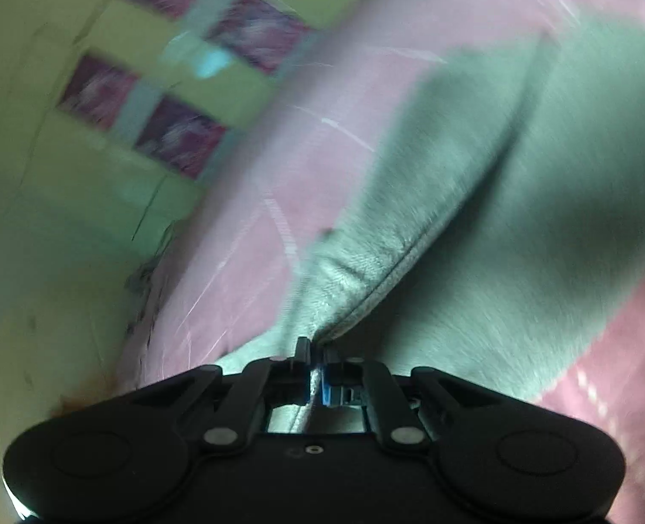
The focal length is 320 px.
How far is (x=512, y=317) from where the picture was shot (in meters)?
0.162

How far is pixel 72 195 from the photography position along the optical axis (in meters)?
1.542

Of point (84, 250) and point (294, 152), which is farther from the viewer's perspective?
point (84, 250)

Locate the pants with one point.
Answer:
[472,219]

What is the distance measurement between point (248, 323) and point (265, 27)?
5.526ft

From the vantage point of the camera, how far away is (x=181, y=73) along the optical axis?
140.3cm

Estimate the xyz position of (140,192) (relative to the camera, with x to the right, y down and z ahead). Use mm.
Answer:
(-1120, -434, 1704)

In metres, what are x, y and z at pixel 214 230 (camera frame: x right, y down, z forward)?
(-0.297, -0.087, 0.839)

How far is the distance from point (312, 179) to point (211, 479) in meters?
0.451

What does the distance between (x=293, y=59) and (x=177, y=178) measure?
96.6cm

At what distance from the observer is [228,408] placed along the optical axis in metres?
0.066

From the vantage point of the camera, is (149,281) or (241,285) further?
(149,281)

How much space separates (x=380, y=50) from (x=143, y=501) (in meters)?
0.642

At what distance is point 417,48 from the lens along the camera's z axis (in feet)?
1.257

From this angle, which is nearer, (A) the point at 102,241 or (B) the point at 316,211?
(B) the point at 316,211

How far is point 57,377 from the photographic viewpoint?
888 mm

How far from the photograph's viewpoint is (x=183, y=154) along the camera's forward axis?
166.4 cm

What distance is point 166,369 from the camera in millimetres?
711
